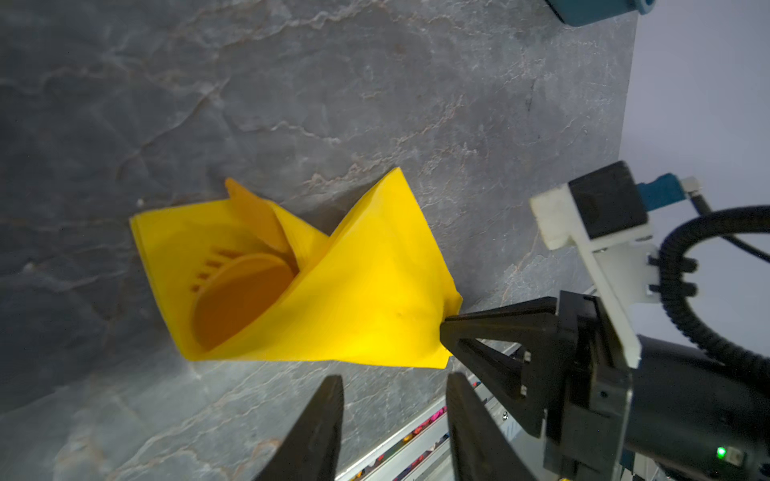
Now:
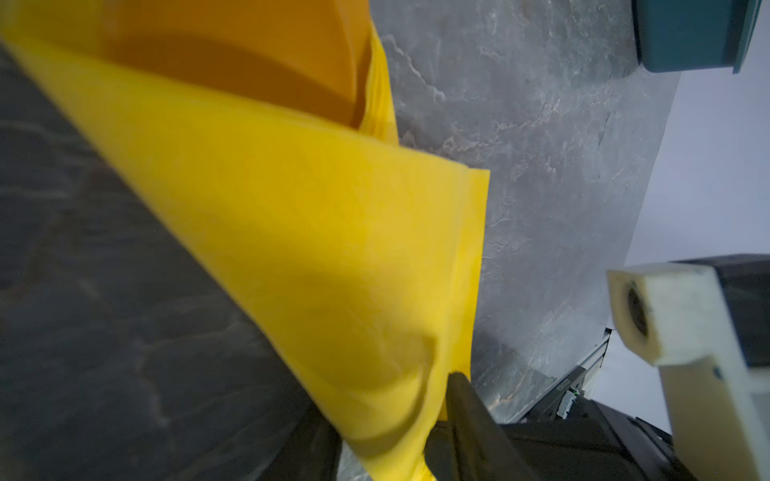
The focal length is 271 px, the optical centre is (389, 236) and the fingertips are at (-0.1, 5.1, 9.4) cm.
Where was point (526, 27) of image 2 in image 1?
[404, 59]
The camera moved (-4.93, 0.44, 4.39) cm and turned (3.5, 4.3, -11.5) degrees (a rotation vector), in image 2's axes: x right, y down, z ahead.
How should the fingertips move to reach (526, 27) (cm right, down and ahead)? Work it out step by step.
Match in image 1: (404, 59)
Lens distortion: small
With the camera's turn undone = (404, 59) rotated by (-3.5, -4.3, 11.5) degrees = (416, 87)
Parallax in x = 416 - 526 = -110 px
Pixels from centre = 416 - 389 = 27 px
Depth = (focal length × move right - pixels from centre × move ahead) / parallax = (271 × (-4.93) - 27 × 4.39) / (-110) = (-1336.03 - 118.53) / (-110) = -1454.56 / (-110) = 13.2 cm
Right of the camera ≈ 6.6 cm
Down from the camera ≈ -9.5 cm
Offset = (right, down, depth) - fingertips = (6.6, -9.5, 13.2) - (-0.1, 5.1, 9.4) = (6.7, -14.6, 3.8) cm
Is that point where the fingertips would close? no
